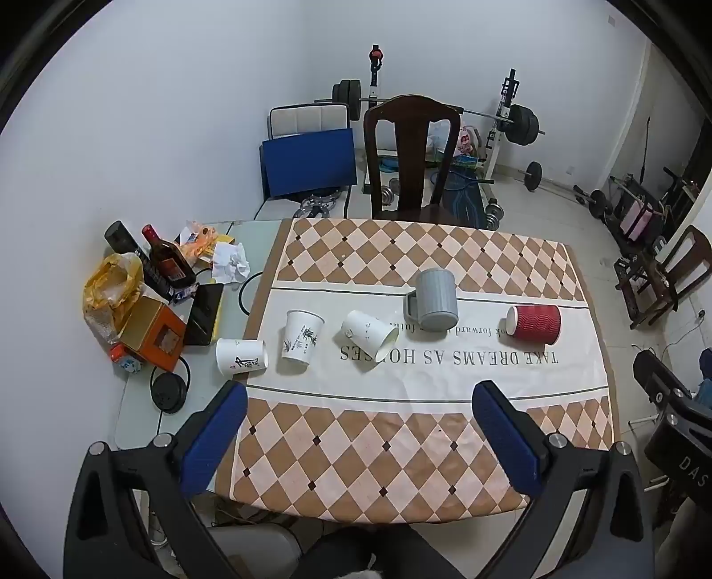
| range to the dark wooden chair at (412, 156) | 40.2in. |
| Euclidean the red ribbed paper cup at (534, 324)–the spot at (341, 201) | 39.7in. |
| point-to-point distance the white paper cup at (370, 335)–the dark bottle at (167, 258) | 19.2in. |
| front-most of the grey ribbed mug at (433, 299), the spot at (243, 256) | The grey ribbed mug at (433, 299). |
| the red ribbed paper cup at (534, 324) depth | 18.3in. |
